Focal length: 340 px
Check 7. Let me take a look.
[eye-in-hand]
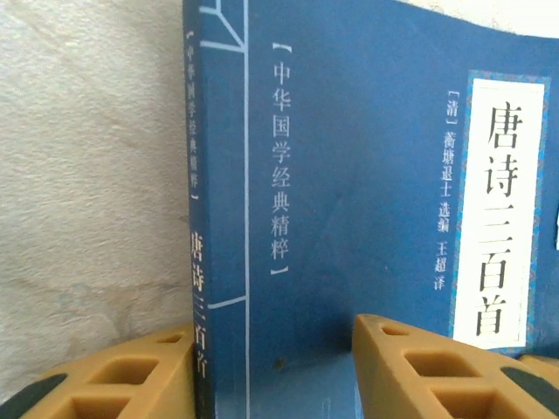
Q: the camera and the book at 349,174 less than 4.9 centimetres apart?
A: no
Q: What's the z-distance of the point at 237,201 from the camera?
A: 6.9 centimetres from the camera.
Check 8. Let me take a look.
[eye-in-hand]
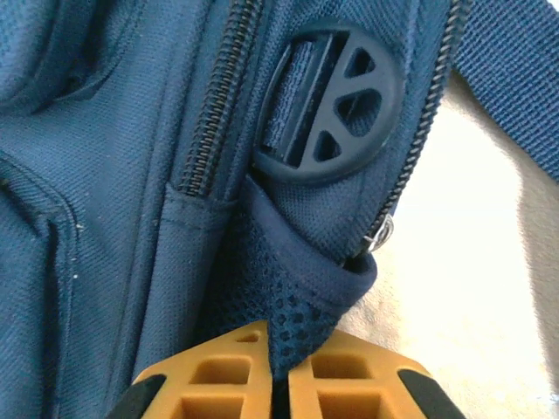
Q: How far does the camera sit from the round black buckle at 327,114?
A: 6.3 centimetres from the camera.
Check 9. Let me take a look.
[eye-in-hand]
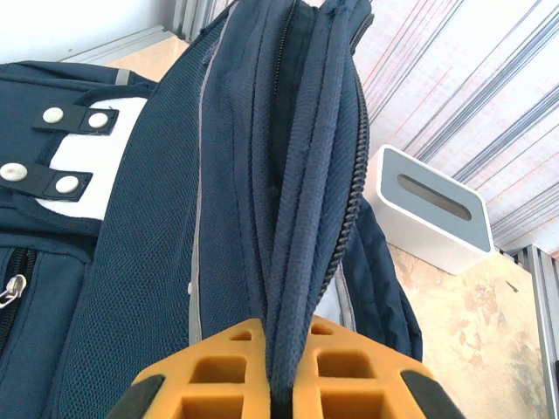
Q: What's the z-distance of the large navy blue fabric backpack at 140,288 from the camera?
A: Around 16.3 centimetres.
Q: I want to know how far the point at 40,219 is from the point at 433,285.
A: Best guess: 43.8 centimetres.
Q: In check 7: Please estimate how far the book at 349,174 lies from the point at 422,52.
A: Best guess: 3.8 centimetres.
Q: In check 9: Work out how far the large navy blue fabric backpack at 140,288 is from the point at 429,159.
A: It comes to 53.8 centimetres.
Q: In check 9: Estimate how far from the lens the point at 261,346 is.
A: About 7.3 centimetres from the camera.
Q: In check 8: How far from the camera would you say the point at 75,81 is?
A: Around 8.2 centimetres.
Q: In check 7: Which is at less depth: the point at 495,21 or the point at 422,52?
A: That's the point at 422,52.
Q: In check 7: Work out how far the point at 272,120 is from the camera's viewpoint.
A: Maybe 7.1 centimetres.
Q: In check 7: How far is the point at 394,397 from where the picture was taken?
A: 6.3 centimetres from the camera.
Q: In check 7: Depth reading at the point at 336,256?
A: Its depth is about 8.4 centimetres.
